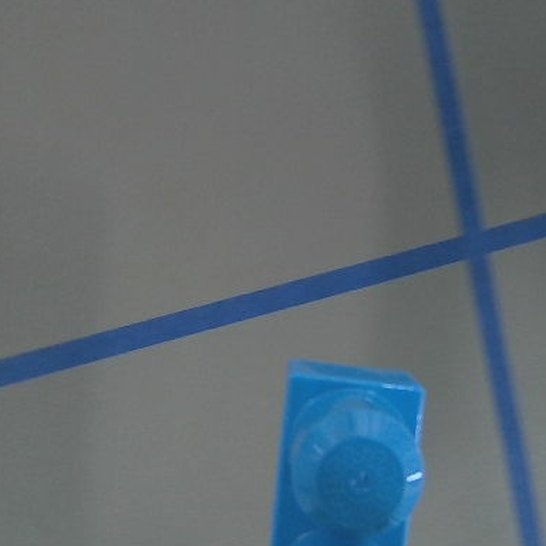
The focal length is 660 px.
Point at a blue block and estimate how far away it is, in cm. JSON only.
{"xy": [350, 481], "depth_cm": 13.9}
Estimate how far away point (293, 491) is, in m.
0.147
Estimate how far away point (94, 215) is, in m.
0.263
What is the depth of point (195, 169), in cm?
27.2
